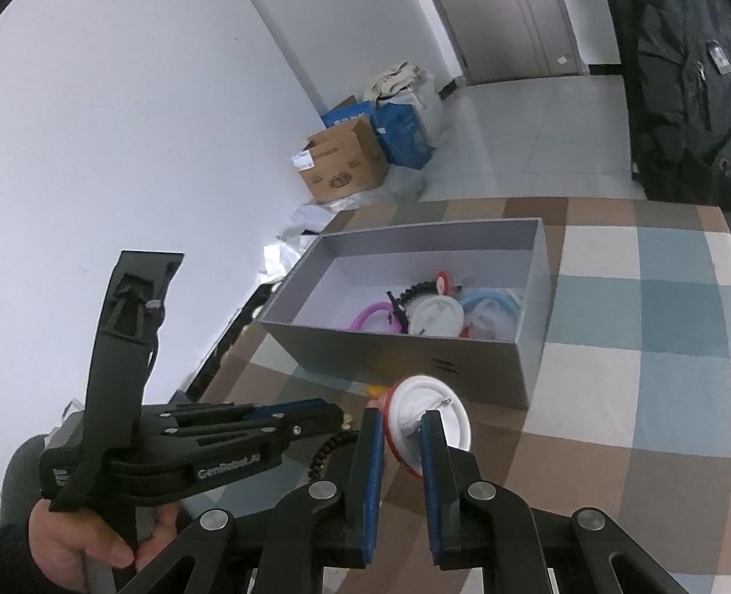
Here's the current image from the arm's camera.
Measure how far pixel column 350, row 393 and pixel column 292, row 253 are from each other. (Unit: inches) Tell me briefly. About 38.6 inches, straight-line.
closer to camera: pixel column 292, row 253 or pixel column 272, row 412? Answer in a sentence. Pixel column 272, row 412 is closer to the camera.
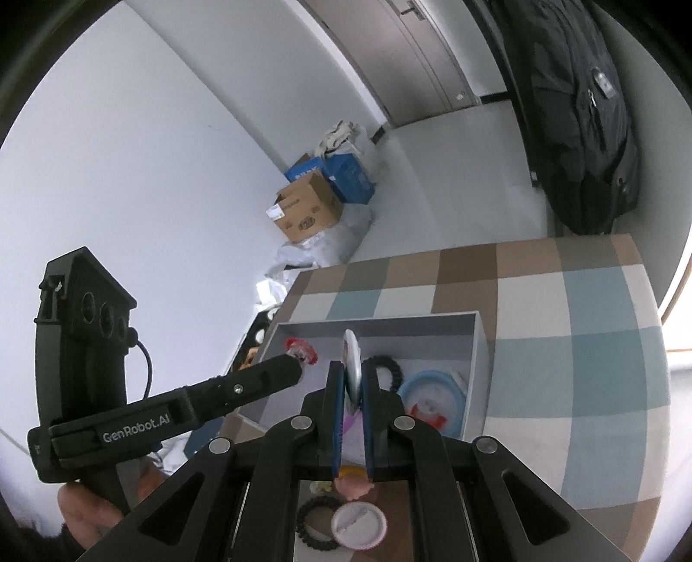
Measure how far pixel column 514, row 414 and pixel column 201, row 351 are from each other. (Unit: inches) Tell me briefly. About 42.7 inches, straight-line.
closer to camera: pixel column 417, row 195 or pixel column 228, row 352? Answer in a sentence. Pixel column 228, row 352 is closer to the camera.
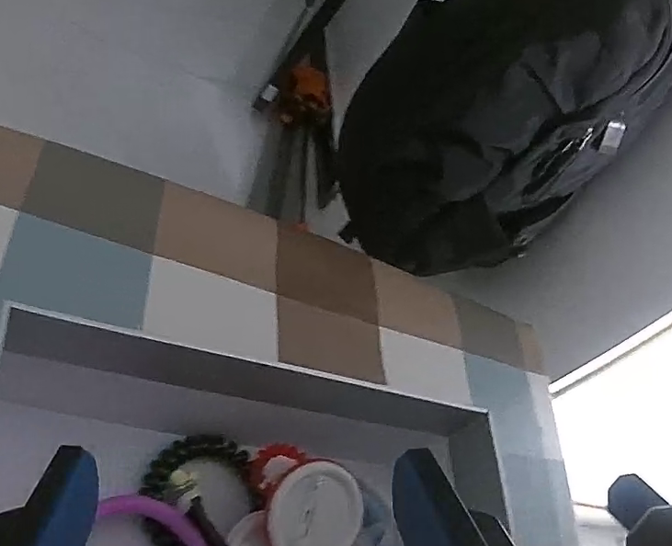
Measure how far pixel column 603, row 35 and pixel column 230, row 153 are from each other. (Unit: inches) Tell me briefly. About 29.7 inches, straight-line.
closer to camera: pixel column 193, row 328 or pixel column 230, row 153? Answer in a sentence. Pixel column 193, row 328 is closer to the camera.
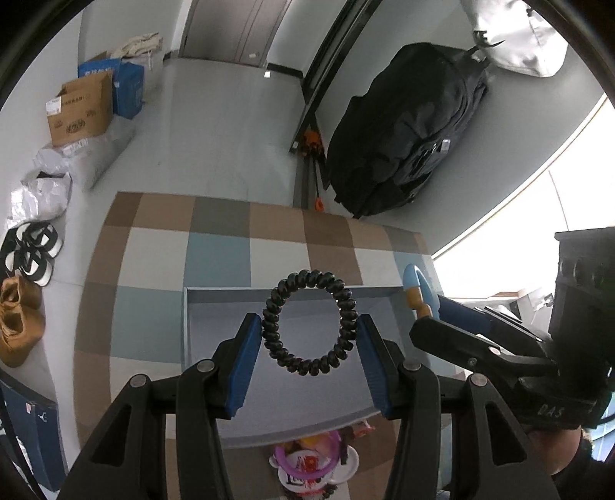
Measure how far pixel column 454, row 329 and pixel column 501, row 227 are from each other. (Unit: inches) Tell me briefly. About 17.5 inches, straight-line.
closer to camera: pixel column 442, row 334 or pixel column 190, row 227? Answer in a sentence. Pixel column 442, row 334 is closer to the camera.
